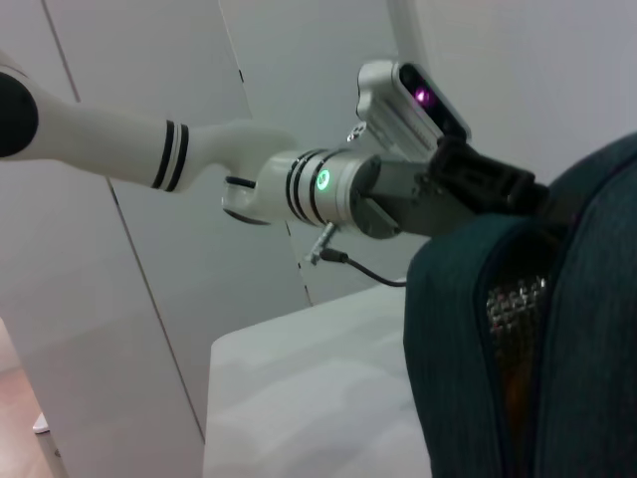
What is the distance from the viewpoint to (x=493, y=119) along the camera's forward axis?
1124 millimetres

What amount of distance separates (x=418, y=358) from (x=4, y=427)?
2.612 meters

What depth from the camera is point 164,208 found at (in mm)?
1523

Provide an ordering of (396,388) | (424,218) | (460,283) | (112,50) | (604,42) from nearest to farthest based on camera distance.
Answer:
(460,283) < (424,218) < (396,388) < (604,42) < (112,50)

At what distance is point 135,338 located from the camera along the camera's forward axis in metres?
1.541

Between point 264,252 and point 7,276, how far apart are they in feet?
2.031

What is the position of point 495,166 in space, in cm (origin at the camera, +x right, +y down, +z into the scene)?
(7.9, -3.4, 28.1)

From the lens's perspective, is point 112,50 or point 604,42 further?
point 112,50

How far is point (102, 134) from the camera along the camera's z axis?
0.430 meters

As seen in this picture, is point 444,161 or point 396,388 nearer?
point 444,161

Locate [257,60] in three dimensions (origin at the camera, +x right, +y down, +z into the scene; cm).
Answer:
(-16.5, -44.0, 147.4)

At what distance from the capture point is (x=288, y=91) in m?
1.486

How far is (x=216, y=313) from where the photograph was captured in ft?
5.196

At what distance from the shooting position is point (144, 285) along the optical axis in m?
1.530

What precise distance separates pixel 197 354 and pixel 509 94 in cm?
101.4

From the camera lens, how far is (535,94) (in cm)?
92.7

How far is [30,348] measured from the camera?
1.495 metres

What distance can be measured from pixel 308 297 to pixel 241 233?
24.6 cm

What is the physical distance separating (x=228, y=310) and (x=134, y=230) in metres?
0.313

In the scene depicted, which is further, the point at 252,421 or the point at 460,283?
the point at 252,421

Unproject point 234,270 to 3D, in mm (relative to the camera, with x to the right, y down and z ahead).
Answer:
(-238, 78, 1578)

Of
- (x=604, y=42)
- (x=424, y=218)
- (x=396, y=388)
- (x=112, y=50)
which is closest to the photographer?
(x=424, y=218)

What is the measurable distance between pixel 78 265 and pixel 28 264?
0.370 feet
